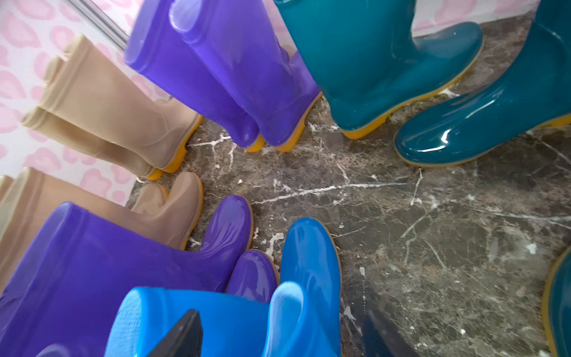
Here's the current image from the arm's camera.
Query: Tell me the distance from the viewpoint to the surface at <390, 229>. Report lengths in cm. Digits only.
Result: 34.7
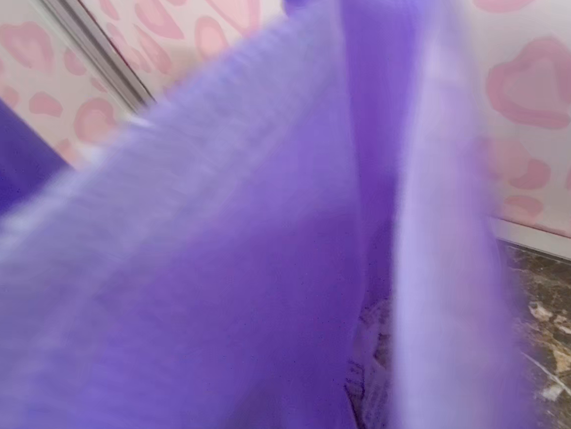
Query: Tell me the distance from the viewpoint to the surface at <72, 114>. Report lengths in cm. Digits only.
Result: 54.0
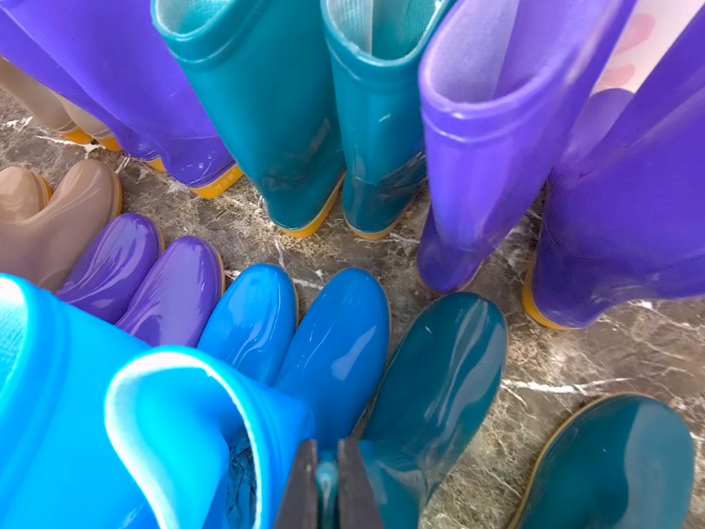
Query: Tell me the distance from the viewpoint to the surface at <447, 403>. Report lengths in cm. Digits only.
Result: 29.0
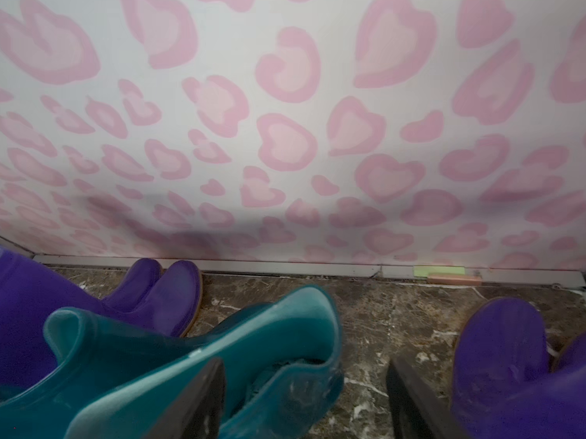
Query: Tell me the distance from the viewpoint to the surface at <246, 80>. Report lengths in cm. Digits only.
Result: 23.6
